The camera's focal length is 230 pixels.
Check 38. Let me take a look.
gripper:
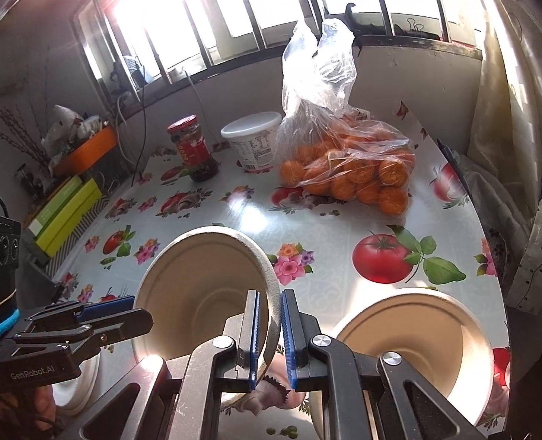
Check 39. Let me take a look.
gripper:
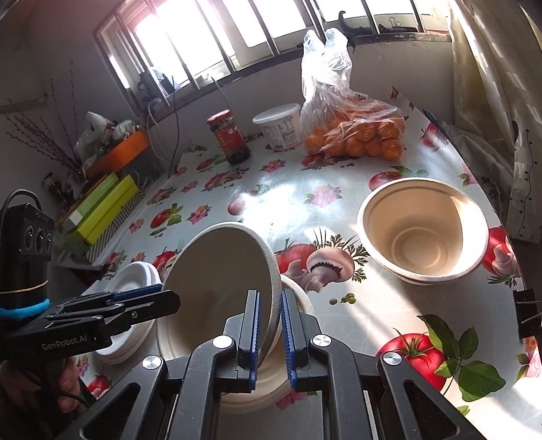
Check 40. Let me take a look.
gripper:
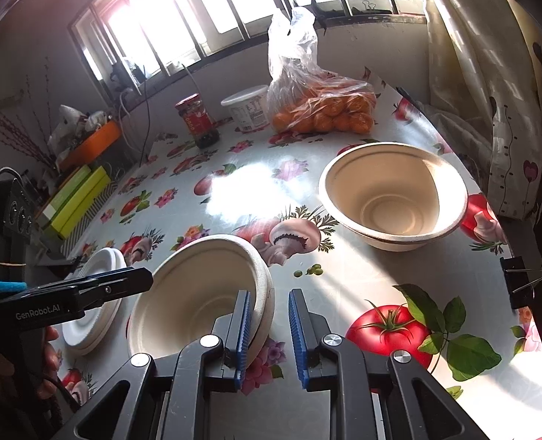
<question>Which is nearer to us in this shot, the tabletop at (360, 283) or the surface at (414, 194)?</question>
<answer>tabletop at (360, 283)</answer>
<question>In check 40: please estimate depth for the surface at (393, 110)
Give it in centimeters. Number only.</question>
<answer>35.7</answer>
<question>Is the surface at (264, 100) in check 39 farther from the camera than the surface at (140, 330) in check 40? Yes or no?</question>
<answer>Yes.</answer>
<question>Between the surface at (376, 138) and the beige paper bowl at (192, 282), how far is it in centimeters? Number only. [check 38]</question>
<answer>28.9</answer>
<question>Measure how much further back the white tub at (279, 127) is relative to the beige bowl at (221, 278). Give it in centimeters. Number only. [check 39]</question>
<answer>29.8</answer>
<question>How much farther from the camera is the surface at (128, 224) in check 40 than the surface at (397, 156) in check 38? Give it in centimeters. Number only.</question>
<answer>15.7</answer>
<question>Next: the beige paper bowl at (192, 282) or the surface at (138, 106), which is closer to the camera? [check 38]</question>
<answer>beige paper bowl at (192, 282)</answer>
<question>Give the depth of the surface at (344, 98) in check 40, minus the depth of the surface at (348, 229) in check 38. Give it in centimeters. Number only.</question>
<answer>6.5</answer>
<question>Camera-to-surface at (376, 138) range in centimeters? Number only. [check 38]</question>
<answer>28.1</answer>
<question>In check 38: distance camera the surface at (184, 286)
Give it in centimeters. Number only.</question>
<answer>17.6</answer>
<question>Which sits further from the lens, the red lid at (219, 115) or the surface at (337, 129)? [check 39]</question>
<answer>red lid at (219, 115)</answer>
